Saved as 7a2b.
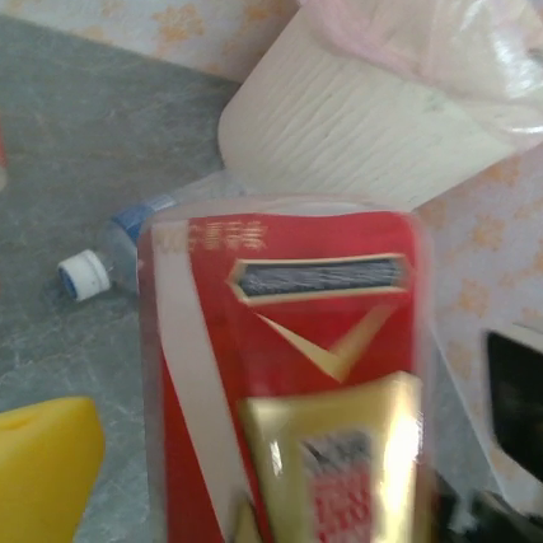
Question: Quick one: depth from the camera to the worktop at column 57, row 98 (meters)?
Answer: 0.423 m

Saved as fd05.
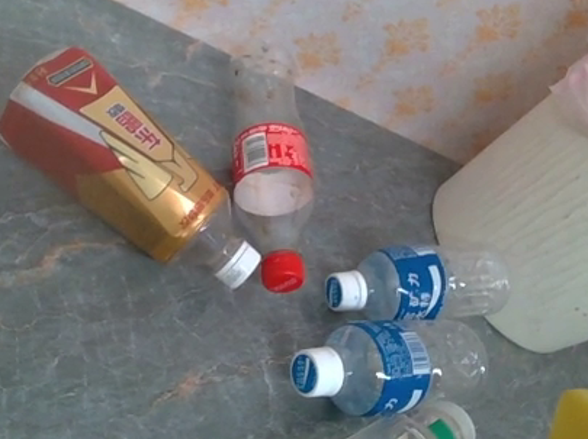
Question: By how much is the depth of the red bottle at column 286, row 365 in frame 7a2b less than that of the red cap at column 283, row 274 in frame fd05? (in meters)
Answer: 0.299 m

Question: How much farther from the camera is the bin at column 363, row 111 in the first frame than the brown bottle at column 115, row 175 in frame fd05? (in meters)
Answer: 0.067 m

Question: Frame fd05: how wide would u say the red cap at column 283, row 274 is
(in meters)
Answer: 0.029 m

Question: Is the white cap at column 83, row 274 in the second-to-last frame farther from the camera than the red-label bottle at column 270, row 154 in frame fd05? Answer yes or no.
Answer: No

